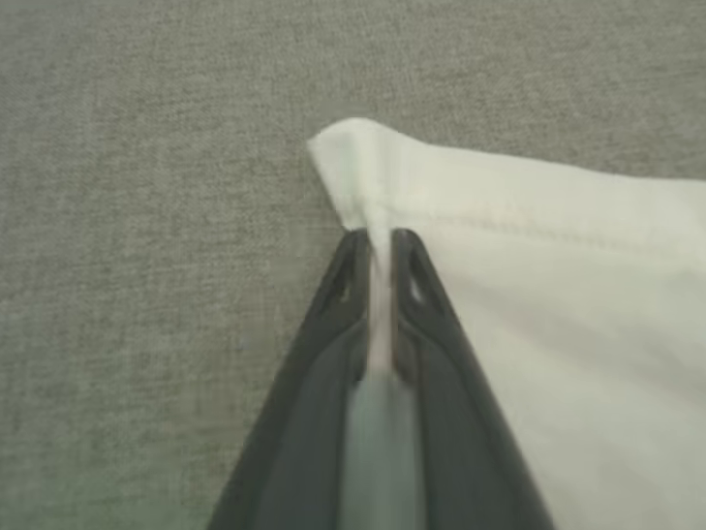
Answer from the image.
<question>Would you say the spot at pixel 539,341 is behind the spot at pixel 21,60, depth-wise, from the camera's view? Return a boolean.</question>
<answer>false</answer>
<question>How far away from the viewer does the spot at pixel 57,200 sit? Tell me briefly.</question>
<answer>9.8 cm, roughly.</answer>
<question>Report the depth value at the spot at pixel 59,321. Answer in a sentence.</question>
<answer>I'd say 9.0 cm.</answer>
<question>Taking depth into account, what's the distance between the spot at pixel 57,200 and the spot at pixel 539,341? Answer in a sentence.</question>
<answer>They're about 9.9 cm apart.</answer>
